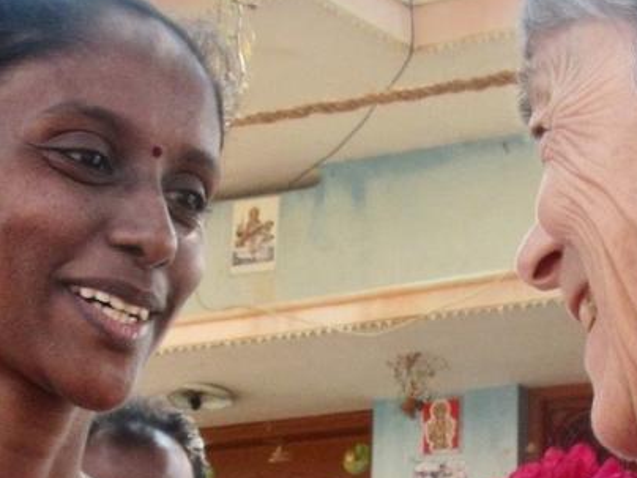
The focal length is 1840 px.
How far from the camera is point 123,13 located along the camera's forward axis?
2.57 meters

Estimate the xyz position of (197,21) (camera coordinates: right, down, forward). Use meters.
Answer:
(-0.19, -0.34, 2.92)

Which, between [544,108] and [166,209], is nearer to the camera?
[544,108]

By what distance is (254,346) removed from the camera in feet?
29.3

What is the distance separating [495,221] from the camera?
358 inches

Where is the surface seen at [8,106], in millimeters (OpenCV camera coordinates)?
(-410, -175, 2452)

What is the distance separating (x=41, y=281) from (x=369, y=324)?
616cm

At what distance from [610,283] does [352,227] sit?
8152 mm

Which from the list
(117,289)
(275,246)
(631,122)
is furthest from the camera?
(275,246)

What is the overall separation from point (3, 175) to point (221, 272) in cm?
751

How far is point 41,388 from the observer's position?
2401 millimetres

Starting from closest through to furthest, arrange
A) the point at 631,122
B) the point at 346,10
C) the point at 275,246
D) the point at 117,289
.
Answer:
the point at 631,122
the point at 117,289
the point at 346,10
the point at 275,246

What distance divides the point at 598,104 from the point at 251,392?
27.5 ft

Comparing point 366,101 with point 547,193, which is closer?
point 547,193

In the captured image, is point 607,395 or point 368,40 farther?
point 368,40

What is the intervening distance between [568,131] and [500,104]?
7.41m

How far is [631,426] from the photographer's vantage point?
4.92ft

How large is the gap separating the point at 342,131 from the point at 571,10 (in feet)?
25.5

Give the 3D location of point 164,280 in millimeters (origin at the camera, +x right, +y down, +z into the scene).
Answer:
(-206, 55, 2466)

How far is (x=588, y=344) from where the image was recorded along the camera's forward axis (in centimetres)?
149

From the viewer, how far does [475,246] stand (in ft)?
30.0

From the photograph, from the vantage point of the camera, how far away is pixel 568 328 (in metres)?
8.41

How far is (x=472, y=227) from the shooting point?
30.1 feet
